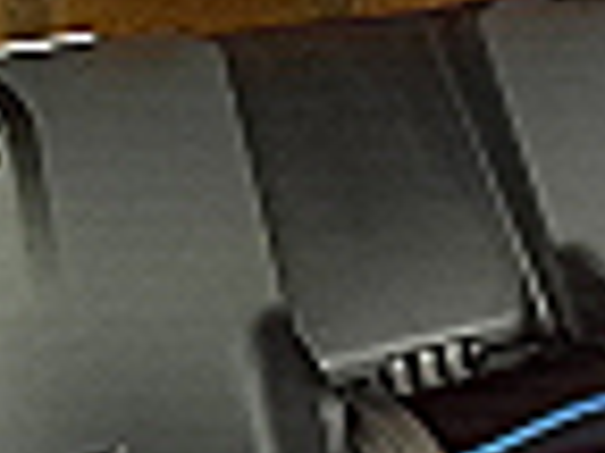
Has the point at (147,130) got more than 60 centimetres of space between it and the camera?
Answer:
Nope.
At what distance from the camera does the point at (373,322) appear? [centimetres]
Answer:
48.9 centimetres.
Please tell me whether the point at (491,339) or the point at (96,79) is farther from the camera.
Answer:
The point at (491,339).
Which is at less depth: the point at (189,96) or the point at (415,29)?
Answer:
The point at (189,96).
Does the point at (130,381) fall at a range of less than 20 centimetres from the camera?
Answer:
Nope.
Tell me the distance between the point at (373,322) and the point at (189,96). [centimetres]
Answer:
18.2 centimetres.
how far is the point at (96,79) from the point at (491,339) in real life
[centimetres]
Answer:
30.1 centimetres.
